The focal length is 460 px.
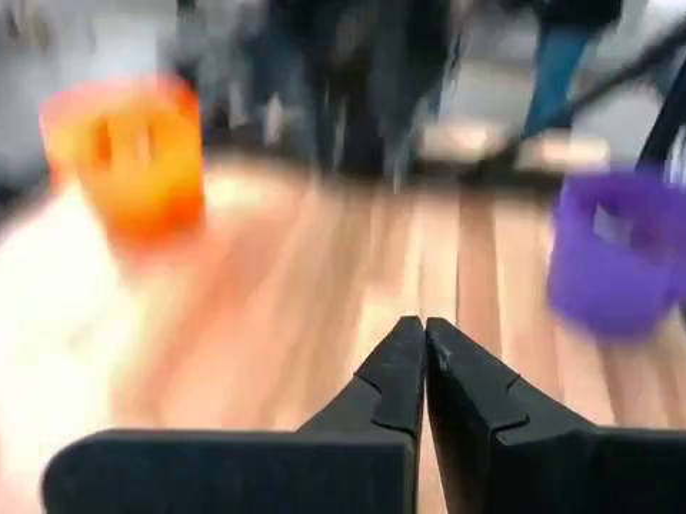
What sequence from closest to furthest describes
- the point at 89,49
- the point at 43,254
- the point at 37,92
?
the point at 43,254 < the point at 37,92 < the point at 89,49

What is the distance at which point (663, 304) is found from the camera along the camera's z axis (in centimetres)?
36.9

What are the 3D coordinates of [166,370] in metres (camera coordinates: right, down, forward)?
(-0.147, 0.096, 0.402)

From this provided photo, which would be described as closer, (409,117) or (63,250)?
(409,117)

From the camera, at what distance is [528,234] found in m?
0.540

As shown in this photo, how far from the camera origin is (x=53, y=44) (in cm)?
372.7

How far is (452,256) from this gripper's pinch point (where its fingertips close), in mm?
416

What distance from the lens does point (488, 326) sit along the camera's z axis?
0.433 metres

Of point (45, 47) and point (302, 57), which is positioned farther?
point (45, 47)

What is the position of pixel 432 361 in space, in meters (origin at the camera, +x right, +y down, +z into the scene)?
(0.017, 0.020, 0.086)

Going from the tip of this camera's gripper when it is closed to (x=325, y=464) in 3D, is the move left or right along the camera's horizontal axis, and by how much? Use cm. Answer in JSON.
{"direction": "left", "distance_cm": 2.1}

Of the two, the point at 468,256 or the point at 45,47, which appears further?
the point at 45,47

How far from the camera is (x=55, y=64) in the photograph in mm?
3447

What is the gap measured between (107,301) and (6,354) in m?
0.087

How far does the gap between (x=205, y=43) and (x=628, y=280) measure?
345 mm

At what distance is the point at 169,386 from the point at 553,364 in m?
0.331

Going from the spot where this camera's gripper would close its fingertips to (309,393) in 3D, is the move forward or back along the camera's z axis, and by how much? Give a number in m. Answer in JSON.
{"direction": "forward", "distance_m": 0.275}

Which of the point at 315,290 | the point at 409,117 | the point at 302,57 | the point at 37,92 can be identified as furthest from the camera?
the point at 37,92

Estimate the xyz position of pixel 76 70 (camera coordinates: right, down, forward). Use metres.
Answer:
(-1.849, -1.301, 3.393)

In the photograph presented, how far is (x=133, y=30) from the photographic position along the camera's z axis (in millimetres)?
4067

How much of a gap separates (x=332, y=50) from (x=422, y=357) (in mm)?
189

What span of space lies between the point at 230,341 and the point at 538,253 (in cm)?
34.6

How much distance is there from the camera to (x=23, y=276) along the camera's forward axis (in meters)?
0.490

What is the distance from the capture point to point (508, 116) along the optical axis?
2.795 metres

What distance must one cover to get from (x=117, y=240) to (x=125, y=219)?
50 millimetres

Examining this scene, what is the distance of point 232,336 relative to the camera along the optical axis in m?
0.429

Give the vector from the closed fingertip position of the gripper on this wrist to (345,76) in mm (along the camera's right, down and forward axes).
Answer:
(-18, -113, 130)
